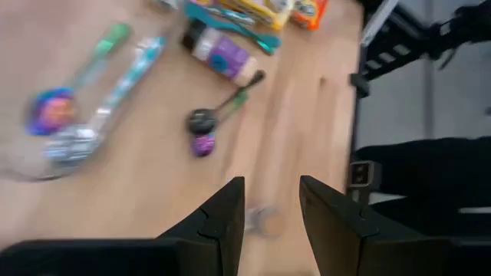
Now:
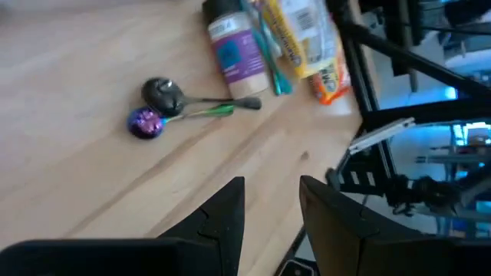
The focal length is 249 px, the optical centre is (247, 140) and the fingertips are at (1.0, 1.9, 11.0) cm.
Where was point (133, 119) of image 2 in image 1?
[196, 148]
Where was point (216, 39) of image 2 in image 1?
[205, 59]
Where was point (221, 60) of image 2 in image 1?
[216, 69]
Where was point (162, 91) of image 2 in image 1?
[200, 122]
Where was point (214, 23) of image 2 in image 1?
[196, 51]
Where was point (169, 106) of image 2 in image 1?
[208, 125]
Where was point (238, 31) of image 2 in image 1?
[214, 45]
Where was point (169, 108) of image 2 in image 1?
[209, 128]
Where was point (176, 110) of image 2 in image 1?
[213, 124]
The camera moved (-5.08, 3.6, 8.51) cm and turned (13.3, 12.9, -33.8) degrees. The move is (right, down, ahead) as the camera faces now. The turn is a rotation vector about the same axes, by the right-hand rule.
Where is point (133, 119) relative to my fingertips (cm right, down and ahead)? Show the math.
Same point in image 1: (196, 148)
Lens distortion: small
With the camera's turn undone = (196, 148) rotated by (-13.3, -12.9, 33.8) degrees = (122, 156)
Parallax in y = 156 − 119 = 37 px
Pixels from centre = 156 − 140 = 16 px
Depth = (focal length × move down − pixels from centre × move ahead) / parallax = (249 × 3.6 − 16 × 8.51) / 37 = (896.4 − 136.16) / 37 = 760.24 / 37 = 20.5 cm
Right of the camera = (x − centre x) × depth / focal length = (133 − 247) × 20.5 / 249 = -9.4 cm
Down from the camera = (y − centre y) × depth / focal length = (119 − 140) × 20.5 / 249 = -1.7 cm
From the fingertips = (right, down, depth) − fingertips = (-9.4, -1.7, 20.5) − (1.0, 1.9, 11.0) = (-10.4, -3.6, 9.5) cm
If I closed now, would that point be between the fingertips? no
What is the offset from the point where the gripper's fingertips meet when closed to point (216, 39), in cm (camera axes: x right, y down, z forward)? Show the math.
Same point in image 1: (205, 59)
Lens distortion: small
With the camera's turn undone = (205, 59) rotated by (-13.3, -12.9, 33.8) degrees = (188, 89)
Parallax in y = 89 − 39 = 50 px
Pixels from centre = 89 − 140 = -51 px
Depth = (focal length × move down − pixels from centre × move ahead) / parallax = (249 × 3.6 − (-51) × 8.51) / 50 = (896.4 − (-434.01)) / 50 = 1330.41 / 50 = 26.6 cm
Right of the camera = (x − centre x) × depth / focal length = (216 − 247) × 26.6 / 249 = -3.3 cm
Down from the camera = (y − centre y) × depth / focal length = (39 − 140) × 26.6 / 249 = -10.8 cm
From the fingertips = (right, down, depth) − fingertips = (-3.3, -10.8, 26.6) − (1.0, 1.9, 11.0) = (-4.3, -12.7, 15.6) cm
If I closed now, would that point be between the fingertips? no
